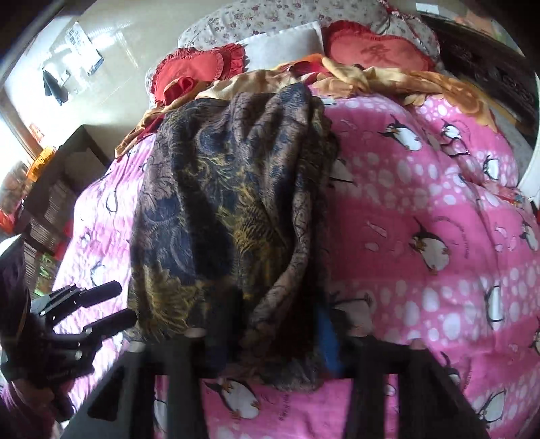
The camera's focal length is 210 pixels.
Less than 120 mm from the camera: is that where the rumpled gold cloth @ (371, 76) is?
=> No
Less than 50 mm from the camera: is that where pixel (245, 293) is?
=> No
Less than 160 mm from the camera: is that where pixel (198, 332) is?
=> Yes
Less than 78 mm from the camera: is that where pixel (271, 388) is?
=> No
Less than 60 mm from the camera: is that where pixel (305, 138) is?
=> No
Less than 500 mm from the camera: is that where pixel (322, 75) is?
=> Yes
